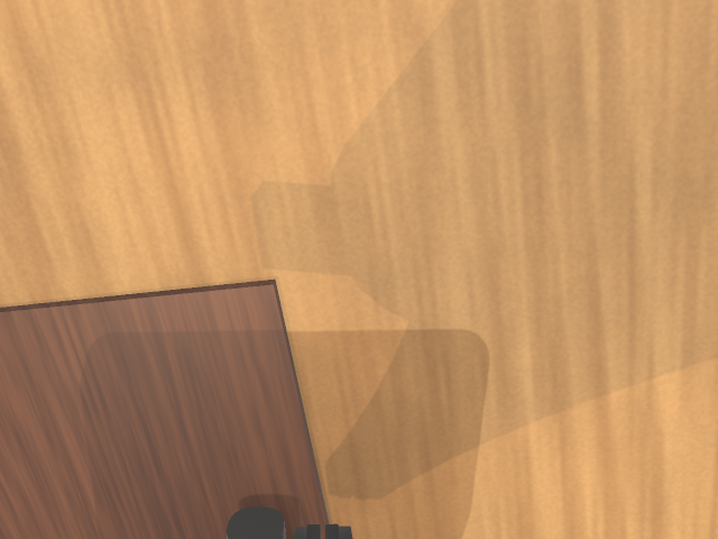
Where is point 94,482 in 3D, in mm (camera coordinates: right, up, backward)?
(-52, -42, -153)

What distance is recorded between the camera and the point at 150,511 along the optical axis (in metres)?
0.156

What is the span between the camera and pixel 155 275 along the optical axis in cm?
13.4

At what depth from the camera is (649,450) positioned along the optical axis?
0.467 ft

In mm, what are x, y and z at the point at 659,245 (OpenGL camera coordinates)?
(47, 4, -125)

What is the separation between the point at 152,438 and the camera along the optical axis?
147mm

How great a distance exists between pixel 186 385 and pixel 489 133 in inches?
2.72

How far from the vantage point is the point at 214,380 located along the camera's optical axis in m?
0.140

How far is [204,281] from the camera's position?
0.438ft

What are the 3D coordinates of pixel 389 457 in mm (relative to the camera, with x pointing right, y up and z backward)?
(6, -35, -147)

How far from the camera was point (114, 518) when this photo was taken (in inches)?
6.19

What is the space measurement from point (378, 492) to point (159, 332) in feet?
0.171

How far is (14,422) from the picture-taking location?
148 millimetres

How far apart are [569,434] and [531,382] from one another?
0.013 meters

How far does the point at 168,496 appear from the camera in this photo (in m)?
0.153
